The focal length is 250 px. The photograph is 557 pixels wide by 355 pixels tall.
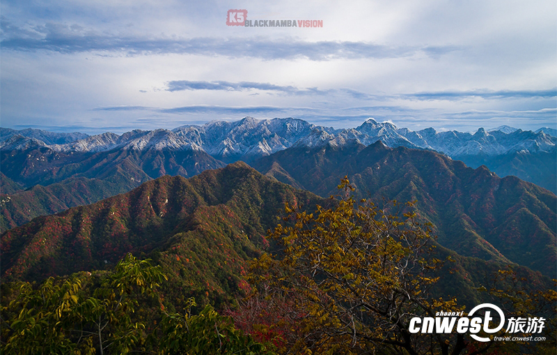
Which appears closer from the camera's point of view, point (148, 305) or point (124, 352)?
point (124, 352)

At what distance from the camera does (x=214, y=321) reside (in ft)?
31.4

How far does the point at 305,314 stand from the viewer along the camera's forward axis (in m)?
13.9

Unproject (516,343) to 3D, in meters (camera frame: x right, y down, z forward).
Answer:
(13.40, 9.31, 13.91)

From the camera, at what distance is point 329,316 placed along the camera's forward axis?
13.4 meters

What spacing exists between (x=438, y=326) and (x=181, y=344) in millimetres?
13365

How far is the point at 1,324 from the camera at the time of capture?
917 centimetres

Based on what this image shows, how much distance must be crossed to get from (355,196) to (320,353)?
27.1ft

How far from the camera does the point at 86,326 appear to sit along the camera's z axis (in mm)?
12688

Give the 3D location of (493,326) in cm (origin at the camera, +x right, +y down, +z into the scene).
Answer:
(1287, 890, 1478)

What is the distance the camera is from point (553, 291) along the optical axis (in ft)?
46.5

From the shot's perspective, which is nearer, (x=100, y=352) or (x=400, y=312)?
(x=100, y=352)

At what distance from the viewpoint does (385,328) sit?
14.5 meters

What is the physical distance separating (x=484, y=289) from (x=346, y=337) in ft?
31.4

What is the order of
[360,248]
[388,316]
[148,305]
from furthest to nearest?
1. [148,305]
2. [360,248]
3. [388,316]

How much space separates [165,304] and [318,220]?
84.5 metres

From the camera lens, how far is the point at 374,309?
12414 mm

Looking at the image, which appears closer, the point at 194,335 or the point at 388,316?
the point at 194,335

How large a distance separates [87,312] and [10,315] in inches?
2866

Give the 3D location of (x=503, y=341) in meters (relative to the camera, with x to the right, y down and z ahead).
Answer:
(12.72, 9.27, 14.02)

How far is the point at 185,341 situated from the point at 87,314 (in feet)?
13.3

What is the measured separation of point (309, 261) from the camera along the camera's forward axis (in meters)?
14.1

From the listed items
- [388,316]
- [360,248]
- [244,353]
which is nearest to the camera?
[244,353]
